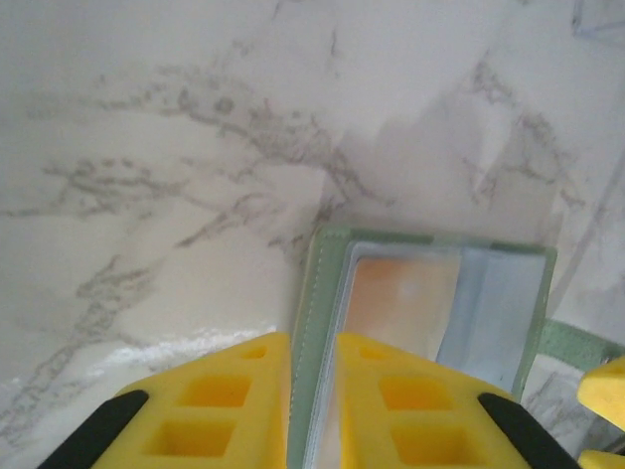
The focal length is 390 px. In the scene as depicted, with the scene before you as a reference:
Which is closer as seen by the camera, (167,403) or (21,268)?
(167,403)

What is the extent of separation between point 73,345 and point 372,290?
9.3 centimetres

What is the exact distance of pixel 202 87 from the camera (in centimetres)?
10.5

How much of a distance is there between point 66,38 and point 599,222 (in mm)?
283

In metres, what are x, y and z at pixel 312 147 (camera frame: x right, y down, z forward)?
(0.000, -0.028, 0.126)

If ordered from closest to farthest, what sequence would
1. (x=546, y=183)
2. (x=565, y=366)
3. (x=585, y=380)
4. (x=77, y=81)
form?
1. (x=77, y=81)
2. (x=585, y=380)
3. (x=546, y=183)
4. (x=565, y=366)

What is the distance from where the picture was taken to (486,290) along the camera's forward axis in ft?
0.589

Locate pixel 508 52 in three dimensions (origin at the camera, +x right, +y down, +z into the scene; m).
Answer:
(0.084, -0.078, 0.165)

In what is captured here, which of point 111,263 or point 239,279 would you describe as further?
point 239,279

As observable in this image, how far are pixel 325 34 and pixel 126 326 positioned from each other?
105mm

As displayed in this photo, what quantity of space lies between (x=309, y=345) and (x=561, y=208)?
169 mm

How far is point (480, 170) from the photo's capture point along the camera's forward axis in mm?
171

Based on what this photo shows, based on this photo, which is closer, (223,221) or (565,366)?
(223,221)

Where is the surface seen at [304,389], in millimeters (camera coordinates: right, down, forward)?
(-3, 53, 133)

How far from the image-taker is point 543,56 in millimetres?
178

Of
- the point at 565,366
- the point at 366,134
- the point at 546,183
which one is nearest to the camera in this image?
the point at 366,134

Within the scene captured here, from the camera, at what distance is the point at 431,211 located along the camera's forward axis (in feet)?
0.525

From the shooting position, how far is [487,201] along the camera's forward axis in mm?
178

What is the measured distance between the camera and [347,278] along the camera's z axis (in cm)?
13.1

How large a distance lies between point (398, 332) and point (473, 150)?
8.3 cm

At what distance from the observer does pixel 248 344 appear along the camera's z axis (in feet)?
0.269

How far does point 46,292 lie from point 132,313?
0.021m

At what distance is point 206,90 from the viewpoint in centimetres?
10.5
